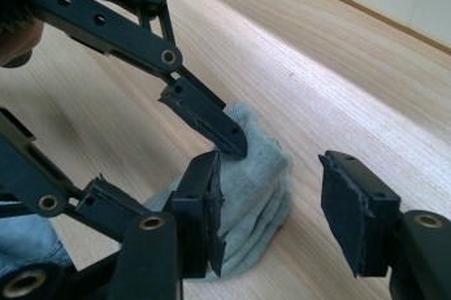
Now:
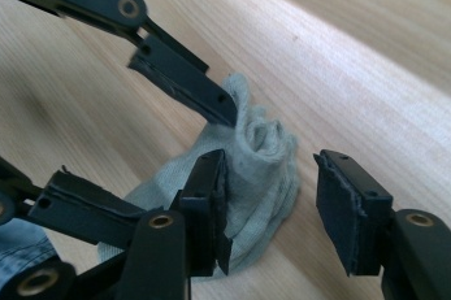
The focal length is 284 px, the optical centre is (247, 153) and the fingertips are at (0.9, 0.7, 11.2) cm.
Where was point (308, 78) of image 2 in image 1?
[302, 108]
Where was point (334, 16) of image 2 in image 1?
[324, 57]
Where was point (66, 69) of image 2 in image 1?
[89, 94]
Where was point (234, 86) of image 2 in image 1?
[239, 111]
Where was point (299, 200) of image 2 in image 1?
[292, 210]
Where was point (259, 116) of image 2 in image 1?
[260, 137]
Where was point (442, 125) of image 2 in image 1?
[414, 149]
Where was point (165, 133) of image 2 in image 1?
[176, 151]
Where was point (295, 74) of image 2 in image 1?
[291, 104]
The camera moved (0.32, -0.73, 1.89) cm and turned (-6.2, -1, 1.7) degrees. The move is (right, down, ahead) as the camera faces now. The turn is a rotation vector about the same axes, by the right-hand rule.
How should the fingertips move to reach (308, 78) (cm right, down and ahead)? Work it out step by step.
In image 1: (302, 108)
Lens distortion: small
With the camera's turn undone = (302, 108) rotated by (6.2, 1, -1.7) degrees = (307, 74)
Parallax in y = 74 − 78 = -4 px, too small to triangulate
Depth by eye ≈ 13.2 cm
Right of the camera = (x − centre x) × depth ÷ focal length = (308 − 247) × 13.2 ÷ 284 = 2.8 cm
Down from the camera = (y − centre y) × depth ÷ focal length = (78 − 153) × 13.2 ÷ 284 = -3.5 cm
Offset = (right, down, depth) − fingertips = (2.8, -3.5, 13.2) − (0.9, 0.7, 11.2) = (1.9, -4.2, 2.0) cm
Between the fingers? no
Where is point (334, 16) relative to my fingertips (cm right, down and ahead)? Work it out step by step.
In image 1: (324, 57)
Lens distortion: small
With the camera's turn undone = (324, 57) rotated by (6.2, 1, -1.7) degrees = (329, 18)
Parallax in x = 329 − 334 = -5 px, too small to triangulate
Depth by eye ≈ 13.6 cm
Right of the camera = (x − centre x) × depth ÷ focal length = (334 − 247) × 13.6 ÷ 284 = 4.2 cm
Down from the camera = (y − centre y) × depth ÷ focal length = (16 − 153) × 13.6 ÷ 284 = -6.6 cm
Offset = (right, down, depth) − fingertips = (4.2, -6.6, 13.6) − (0.9, 0.7, 11.2) = (3.3, -7.3, 2.4) cm
Between the fingers? no
